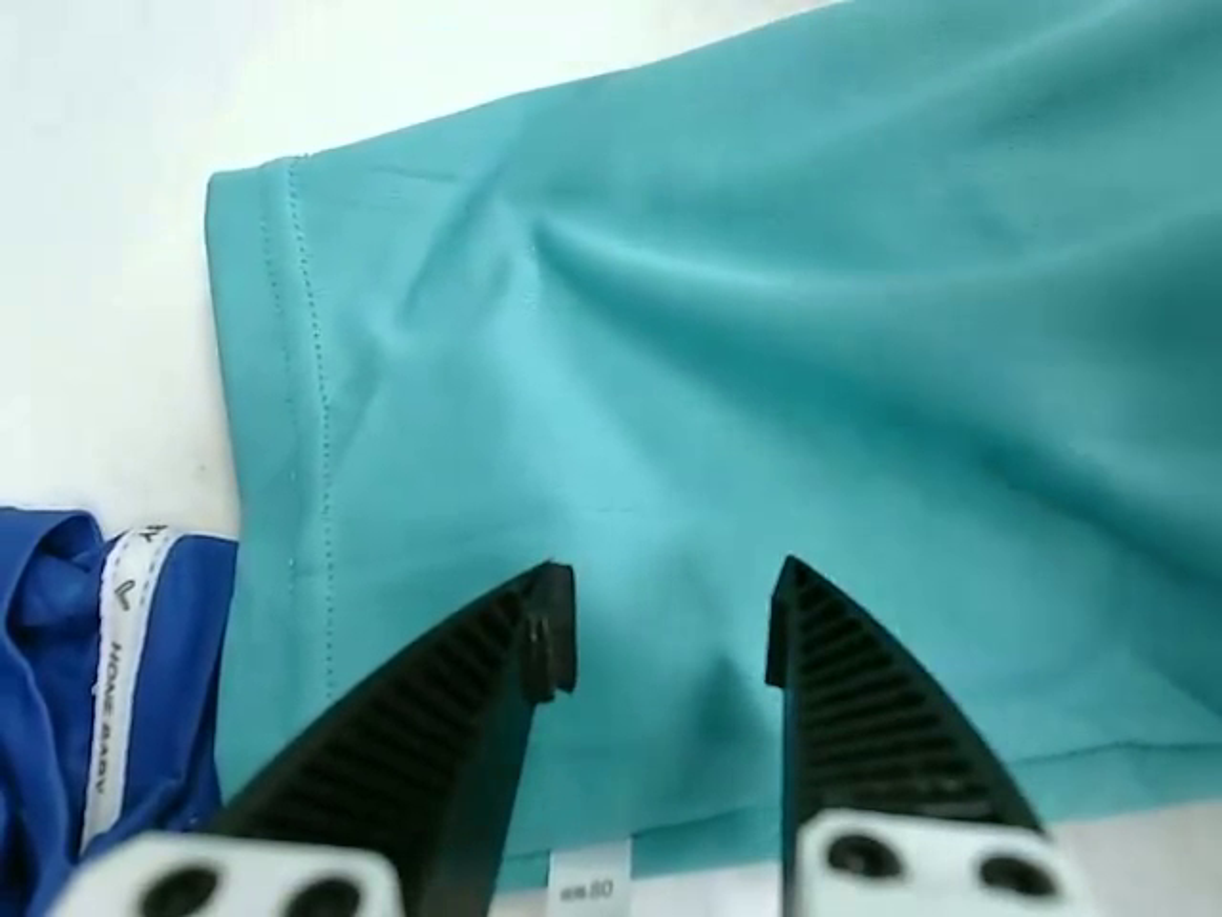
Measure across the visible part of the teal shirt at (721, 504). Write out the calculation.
True size ≈ 16.1 cm
Edge pixels: (711, 45), (729, 867)
Apparent size = √((729 - 711)² + (867 - 45)²) = 822 px
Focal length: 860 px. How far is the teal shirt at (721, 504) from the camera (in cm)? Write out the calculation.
Distance = focal length × true size / apparent size = 860 × 16.1 / 822 = 16.8 cm
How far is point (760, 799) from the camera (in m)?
0.145
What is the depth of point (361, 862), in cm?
7.1
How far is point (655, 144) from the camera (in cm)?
18.1
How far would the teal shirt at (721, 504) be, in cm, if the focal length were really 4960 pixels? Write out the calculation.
Distance = focal length × true size / apparent size = 4960 × 16.1 / 822 = 97.1 cm
